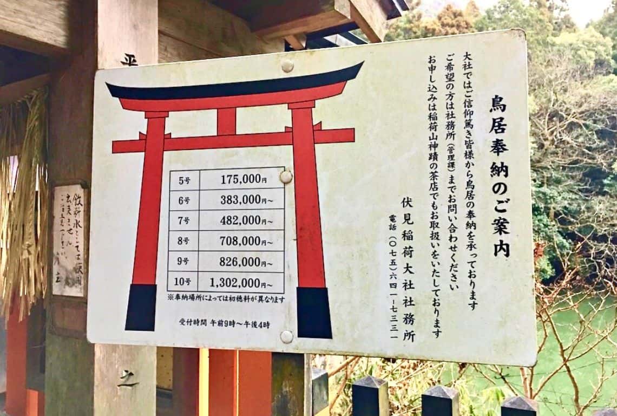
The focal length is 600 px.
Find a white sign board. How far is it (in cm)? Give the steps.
Position in the image: (319, 203)
Edges: (93, 209), (529, 194)
Apparent span = sqrt((529 - 93)**2 + (209 - 194)**2) = 436 px
True span ~ 87.0 cm
Depth = focal length * true span / apparent span = 600 * 87.0 / 436 = 119.7 cm
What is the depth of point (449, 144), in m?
1.148
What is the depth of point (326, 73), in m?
1.217
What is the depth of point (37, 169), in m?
1.583
